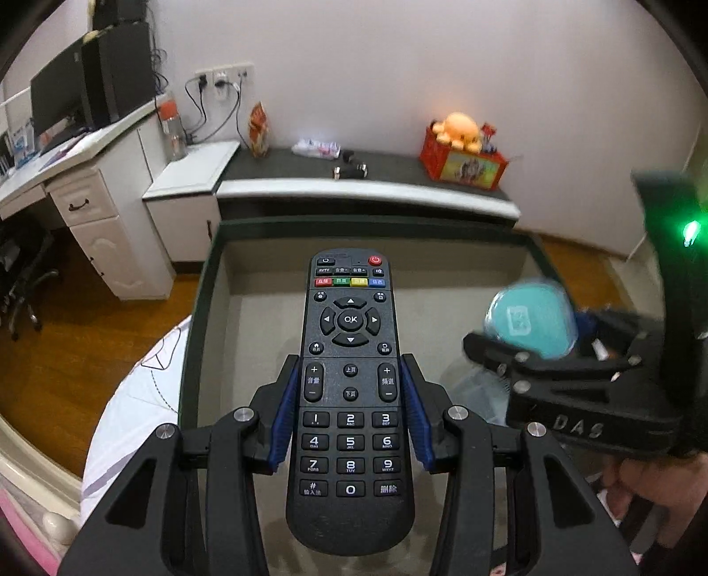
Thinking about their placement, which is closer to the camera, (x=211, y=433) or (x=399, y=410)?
(x=211, y=433)

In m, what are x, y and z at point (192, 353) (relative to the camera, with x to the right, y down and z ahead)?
(-0.083, 0.033, 0.127)

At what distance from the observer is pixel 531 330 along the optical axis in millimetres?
131

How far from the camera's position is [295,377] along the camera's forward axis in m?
0.102

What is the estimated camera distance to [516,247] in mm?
228

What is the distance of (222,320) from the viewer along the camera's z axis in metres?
0.175

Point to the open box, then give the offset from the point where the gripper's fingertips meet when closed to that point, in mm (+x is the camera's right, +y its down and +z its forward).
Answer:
(199, 310), offset (-86, -24, 12)

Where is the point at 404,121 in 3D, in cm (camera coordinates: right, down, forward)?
(24.2, -72.1, 97.7)

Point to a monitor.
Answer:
(58,98)

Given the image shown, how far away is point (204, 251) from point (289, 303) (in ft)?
3.156

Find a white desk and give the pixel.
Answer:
(84, 177)

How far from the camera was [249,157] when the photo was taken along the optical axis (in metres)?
0.946

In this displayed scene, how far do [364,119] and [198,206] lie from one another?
740 millimetres

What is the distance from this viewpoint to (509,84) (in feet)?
2.542

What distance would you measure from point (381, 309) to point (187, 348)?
0.101 metres

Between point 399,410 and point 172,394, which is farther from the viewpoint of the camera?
point 172,394

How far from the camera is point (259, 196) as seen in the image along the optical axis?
2.697ft

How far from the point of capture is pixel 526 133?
964 millimetres

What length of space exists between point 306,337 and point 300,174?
89.9 cm

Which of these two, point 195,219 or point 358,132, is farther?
point 358,132
